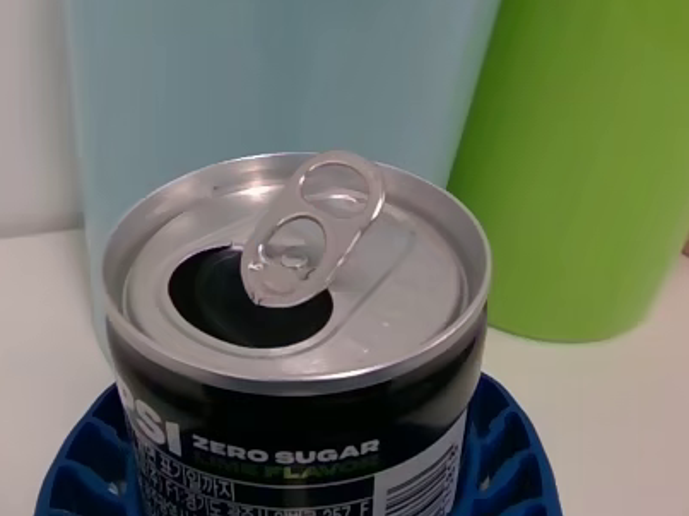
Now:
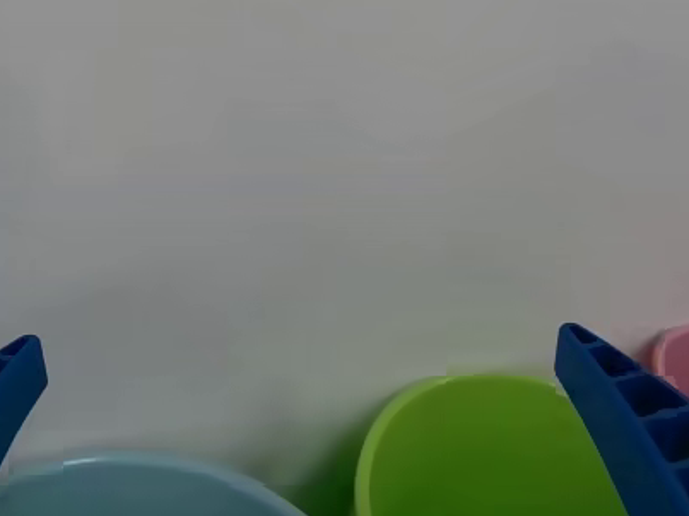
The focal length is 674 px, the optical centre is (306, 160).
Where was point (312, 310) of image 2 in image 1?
out of view
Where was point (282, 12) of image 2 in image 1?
out of view
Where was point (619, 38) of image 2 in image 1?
out of view
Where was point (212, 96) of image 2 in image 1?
out of view
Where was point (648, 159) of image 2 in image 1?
out of view
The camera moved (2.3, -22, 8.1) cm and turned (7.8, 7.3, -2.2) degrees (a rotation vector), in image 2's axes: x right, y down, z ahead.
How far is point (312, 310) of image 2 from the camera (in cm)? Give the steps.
In image 1: out of view, so can't triangulate
Depth by eye ≈ 23.6 cm
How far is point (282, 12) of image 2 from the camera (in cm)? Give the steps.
In image 1: out of view, so can't triangulate
Depth by eye ≈ 18.3 cm
